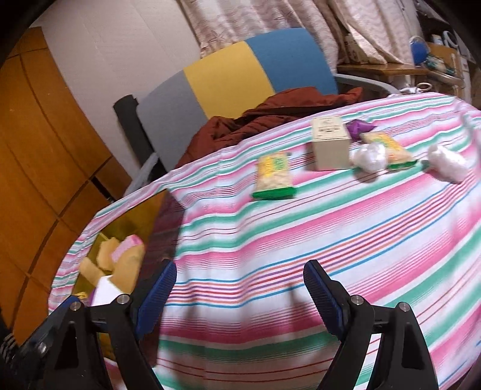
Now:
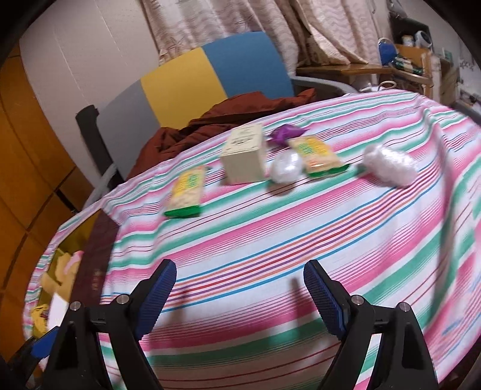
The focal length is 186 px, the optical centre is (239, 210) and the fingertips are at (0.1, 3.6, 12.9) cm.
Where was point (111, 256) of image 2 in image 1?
[179, 240]
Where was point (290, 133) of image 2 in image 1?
[363, 127]
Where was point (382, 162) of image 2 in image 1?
[444, 160]
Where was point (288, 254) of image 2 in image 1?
[388, 232]
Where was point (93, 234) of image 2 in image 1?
[150, 218]
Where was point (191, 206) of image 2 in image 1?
[285, 187]
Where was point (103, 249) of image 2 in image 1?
[165, 233]
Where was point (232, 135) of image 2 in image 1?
[315, 123]
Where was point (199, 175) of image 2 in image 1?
[284, 159]
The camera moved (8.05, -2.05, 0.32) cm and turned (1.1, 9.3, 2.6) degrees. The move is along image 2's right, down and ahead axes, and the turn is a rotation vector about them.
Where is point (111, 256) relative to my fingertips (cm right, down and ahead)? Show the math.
In image 1: (179, 240)
Lens distortion: too large to triangulate
Depth by eye ≈ 24.5 cm
Right of the camera ≈ -21.0 cm
Down from the camera ≈ 7.7 cm
Offset = (right, down, depth) - fingertips = (-21.0, 7.7, 24.5) - (0.1, 3.6, 12.9) = (-21.1, 4.1, 11.6) cm
Between the fingers? no
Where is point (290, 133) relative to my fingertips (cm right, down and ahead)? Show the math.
In image 1: (363, 127)
Lens distortion: too large to triangulate
Depth by eye ≈ 26.9 cm
Right of the camera ≈ 8.2 cm
Down from the camera ≈ -12.3 cm
Offset = (right, down, depth) - fingertips = (8.2, -12.3, 26.9) - (0.1, 3.6, 12.9) = (8.1, -15.9, 14.0) cm
Between the fingers? no
